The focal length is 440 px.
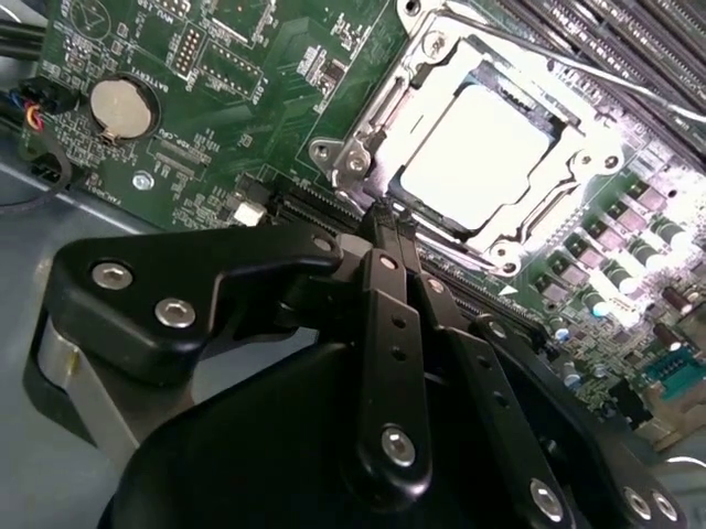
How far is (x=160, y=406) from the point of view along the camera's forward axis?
6.8cm

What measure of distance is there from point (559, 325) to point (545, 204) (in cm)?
6.4

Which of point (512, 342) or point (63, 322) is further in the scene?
point (512, 342)

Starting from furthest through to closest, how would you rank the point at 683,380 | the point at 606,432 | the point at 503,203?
the point at 683,380 → the point at 503,203 → the point at 606,432

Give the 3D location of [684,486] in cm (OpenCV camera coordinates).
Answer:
(14.0, 9.4, 18.2)

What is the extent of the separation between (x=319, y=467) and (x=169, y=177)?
0.137 m

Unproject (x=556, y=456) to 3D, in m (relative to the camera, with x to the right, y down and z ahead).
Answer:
(0.043, 0.041, 0.092)

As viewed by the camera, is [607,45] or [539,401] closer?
[539,401]

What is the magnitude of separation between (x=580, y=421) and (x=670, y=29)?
13.0 cm

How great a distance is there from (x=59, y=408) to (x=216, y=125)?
109 millimetres

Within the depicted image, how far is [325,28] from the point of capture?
0.141 m

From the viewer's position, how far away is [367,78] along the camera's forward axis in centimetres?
14.9

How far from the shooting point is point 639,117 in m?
0.154

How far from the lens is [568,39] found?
0.461 ft

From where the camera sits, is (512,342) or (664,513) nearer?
(664,513)

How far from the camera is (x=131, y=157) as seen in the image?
16.3cm

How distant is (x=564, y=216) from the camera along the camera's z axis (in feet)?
0.576

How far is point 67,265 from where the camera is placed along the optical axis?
70 mm

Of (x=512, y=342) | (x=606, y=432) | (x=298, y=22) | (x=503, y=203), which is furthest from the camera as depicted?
(x=503, y=203)

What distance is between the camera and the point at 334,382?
79mm

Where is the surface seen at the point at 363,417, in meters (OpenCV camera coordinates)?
(0.002, 0.023, 0.065)

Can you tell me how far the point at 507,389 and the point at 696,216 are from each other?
148 millimetres
